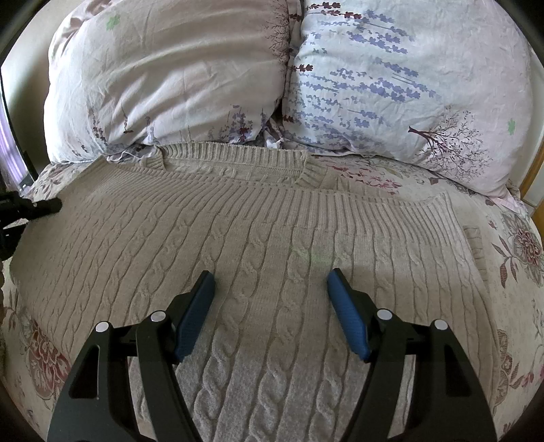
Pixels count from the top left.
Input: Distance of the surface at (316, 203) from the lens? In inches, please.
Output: 6.4 in
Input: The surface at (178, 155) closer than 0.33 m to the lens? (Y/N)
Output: Y
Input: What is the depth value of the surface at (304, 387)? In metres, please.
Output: 0.075 m
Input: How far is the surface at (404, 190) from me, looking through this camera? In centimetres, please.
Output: 20.0 cm
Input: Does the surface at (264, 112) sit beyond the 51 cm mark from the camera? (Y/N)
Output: N
